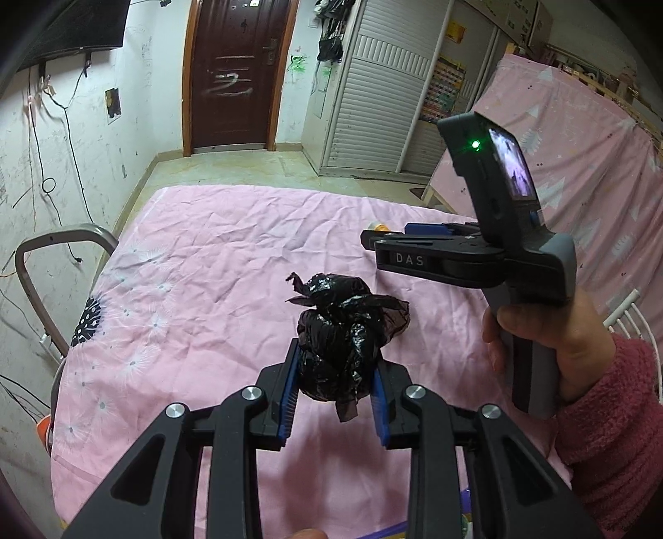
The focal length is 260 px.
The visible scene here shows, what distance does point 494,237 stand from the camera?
4.66 inches

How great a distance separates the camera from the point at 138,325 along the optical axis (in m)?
0.143

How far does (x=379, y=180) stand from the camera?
2170 mm

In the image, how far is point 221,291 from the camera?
0.597ft

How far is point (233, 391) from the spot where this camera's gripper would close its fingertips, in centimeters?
6.5

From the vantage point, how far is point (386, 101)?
5.246 feet

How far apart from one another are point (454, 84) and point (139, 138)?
106.28 inches

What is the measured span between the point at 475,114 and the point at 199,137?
2572mm

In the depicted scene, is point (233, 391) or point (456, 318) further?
point (456, 318)

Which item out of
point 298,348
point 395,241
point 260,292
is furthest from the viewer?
point 260,292

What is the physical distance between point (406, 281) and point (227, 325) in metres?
0.161

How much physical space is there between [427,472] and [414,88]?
2.283 metres

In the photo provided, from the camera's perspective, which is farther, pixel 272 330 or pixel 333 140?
pixel 333 140

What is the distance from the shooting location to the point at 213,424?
0.221ft

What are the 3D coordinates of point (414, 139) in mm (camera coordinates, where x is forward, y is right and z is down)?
(1973, 748, -1305)

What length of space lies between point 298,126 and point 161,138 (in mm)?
1347

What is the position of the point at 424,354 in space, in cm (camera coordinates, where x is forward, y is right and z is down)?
(18.3, 7.1, 5.6)

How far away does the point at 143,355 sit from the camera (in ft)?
0.422

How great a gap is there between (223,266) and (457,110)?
261.3 cm

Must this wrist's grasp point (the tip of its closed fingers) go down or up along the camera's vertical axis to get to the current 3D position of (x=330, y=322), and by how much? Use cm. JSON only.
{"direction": "up", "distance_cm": 1.8}

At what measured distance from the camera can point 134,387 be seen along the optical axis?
107 mm

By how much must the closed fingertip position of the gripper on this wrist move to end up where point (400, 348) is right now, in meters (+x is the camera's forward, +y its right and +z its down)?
(0.052, 0.051, 0.015)

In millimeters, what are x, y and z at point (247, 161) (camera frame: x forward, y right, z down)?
(1979, -757, -1062)

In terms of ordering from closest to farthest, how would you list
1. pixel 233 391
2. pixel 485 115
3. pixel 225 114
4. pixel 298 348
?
1. pixel 298 348
2. pixel 233 391
3. pixel 485 115
4. pixel 225 114

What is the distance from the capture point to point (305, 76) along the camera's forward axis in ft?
5.684

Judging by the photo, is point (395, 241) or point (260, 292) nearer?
point (395, 241)

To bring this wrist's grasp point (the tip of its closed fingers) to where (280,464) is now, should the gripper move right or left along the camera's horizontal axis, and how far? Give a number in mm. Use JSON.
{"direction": "left", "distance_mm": 27}
